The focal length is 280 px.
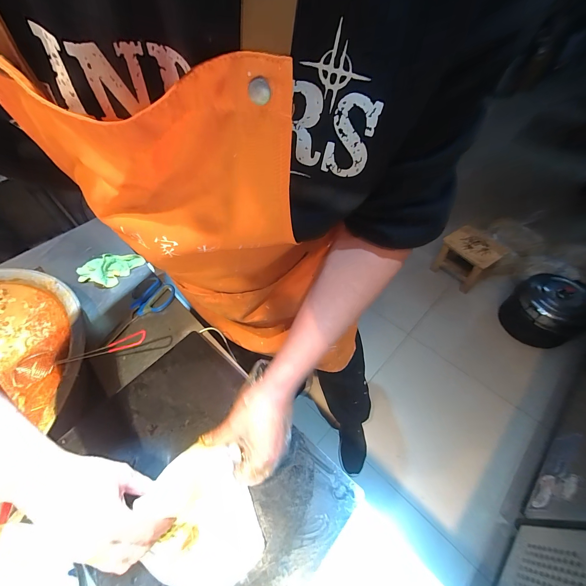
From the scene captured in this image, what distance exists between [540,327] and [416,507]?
2.918ft

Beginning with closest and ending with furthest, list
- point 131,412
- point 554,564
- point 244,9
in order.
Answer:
1. point 244,9
2. point 131,412
3. point 554,564

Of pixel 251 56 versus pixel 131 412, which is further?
pixel 131 412

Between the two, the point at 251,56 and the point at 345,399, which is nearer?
the point at 251,56

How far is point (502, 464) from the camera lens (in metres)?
1.07

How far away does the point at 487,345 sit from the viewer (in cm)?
140.9

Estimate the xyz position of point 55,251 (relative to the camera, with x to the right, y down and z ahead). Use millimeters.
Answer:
(-658, -114, 783)

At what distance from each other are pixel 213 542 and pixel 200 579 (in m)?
0.04

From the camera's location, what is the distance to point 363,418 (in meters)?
1.08

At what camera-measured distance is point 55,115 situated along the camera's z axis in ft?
0.64

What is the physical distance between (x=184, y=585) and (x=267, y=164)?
0.48 meters

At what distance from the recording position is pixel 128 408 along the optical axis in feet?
1.57

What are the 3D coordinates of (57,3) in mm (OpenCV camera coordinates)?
(-125, -154, 151)

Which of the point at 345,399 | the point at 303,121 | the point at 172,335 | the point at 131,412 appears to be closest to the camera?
the point at 303,121

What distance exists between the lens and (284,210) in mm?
251

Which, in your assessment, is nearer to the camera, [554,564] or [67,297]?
[67,297]

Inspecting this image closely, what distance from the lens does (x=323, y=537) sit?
1.191 ft

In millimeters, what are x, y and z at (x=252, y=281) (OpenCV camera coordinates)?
(-62, -18, 435)

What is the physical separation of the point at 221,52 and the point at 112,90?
83 mm

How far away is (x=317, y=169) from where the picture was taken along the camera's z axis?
23.6 cm

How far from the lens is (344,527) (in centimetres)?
36.9

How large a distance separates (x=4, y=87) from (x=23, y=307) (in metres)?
0.60

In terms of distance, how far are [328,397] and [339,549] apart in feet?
2.41
